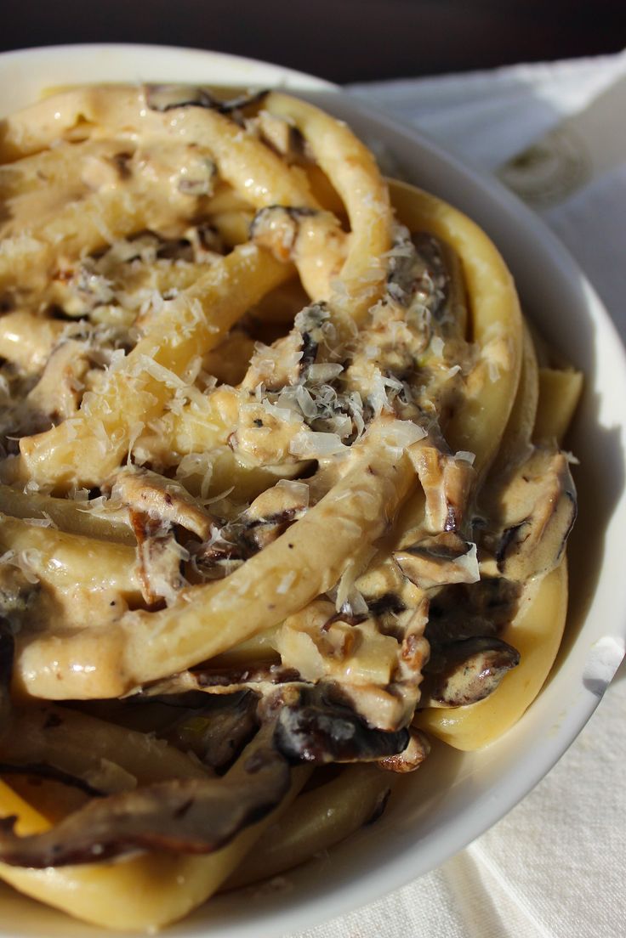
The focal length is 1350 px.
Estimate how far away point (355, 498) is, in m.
0.279
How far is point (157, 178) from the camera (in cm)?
34.4
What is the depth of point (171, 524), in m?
0.283
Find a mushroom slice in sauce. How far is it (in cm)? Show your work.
Location: (224, 681)
Opposite edges: (142, 691), (299, 675)
Size in pixels = √((299 - 142)² + (691 - 675)²) = 158 px
Physical size ≈ 3.3 cm
Depth = focal length · physical size / size in pixels = 1350 · 3.3 / 158 = 28.2 cm
